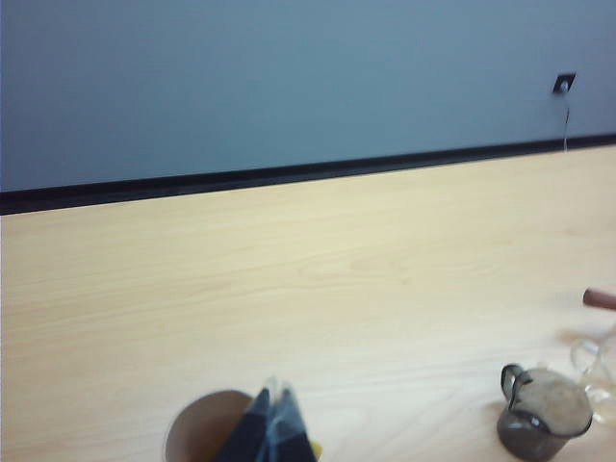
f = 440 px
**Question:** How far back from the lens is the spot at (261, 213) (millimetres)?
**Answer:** 612 mm

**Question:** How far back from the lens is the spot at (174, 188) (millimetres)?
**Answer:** 1789 mm

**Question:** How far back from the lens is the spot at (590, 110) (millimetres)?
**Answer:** 2125 mm

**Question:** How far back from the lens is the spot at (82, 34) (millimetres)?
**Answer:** 1287 mm

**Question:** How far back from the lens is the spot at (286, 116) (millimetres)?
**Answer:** 1666 mm

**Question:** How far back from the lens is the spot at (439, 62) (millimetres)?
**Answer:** 1721 mm

